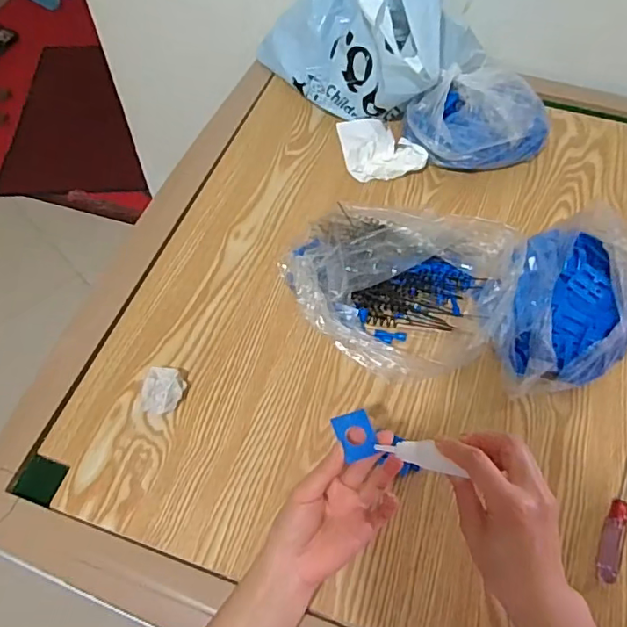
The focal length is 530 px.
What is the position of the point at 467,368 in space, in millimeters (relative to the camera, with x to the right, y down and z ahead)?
(175, 62, 608)

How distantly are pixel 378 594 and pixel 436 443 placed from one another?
17.4cm

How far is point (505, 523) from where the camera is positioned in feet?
1.213

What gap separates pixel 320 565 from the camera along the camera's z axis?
1.457 ft

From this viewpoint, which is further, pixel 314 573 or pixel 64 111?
pixel 64 111

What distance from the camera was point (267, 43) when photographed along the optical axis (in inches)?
35.13

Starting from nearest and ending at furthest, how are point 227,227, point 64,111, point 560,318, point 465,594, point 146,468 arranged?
point 465,594 → point 146,468 → point 560,318 → point 227,227 → point 64,111

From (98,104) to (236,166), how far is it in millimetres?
1783

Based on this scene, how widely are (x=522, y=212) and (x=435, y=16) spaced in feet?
0.920

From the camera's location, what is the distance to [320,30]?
0.838 meters

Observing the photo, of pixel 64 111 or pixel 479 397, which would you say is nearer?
pixel 479 397

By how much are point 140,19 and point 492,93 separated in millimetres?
771

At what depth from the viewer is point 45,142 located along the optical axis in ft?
6.574

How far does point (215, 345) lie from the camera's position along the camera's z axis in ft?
2.052

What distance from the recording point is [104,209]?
182.0cm

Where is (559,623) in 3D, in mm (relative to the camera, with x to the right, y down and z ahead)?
(170, 213, 368)

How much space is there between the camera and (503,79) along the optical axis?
76.3cm

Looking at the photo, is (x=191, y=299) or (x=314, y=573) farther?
(x=191, y=299)

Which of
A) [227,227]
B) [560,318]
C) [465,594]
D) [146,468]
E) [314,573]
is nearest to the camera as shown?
[314,573]

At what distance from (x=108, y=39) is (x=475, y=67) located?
0.814 meters

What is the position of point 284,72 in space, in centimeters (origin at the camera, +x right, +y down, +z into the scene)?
(-4.8, -39.5, 87.6)

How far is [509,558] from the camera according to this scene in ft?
1.219

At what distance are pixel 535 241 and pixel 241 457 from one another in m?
0.434
